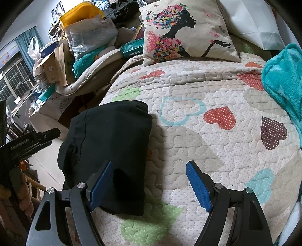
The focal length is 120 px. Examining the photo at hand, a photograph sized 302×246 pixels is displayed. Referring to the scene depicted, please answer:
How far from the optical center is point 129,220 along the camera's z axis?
0.413 feet

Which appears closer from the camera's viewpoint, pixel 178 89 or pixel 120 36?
pixel 178 89

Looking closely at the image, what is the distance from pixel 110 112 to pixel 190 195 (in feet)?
0.552

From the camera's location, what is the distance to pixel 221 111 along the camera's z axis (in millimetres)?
193

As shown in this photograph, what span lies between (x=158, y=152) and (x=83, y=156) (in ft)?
0.401

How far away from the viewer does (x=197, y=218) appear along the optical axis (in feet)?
0.341

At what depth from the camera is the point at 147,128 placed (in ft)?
0.582

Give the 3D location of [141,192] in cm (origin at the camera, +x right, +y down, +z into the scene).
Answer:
(-0.9, 7.5, 12.8)

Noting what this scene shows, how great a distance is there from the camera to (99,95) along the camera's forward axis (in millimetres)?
1283

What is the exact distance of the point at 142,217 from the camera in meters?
0.126

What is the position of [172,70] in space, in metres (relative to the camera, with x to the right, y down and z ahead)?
(0.076, -0.191, 0.331)

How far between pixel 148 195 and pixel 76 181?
114 mm

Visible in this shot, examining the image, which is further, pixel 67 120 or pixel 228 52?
pixel 67 120

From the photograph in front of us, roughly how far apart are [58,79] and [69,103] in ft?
1.187

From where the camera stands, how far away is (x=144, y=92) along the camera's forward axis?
30.4 cm

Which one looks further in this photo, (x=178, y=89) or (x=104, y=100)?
(x=104, y=100)

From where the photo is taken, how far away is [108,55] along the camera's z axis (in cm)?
47.3
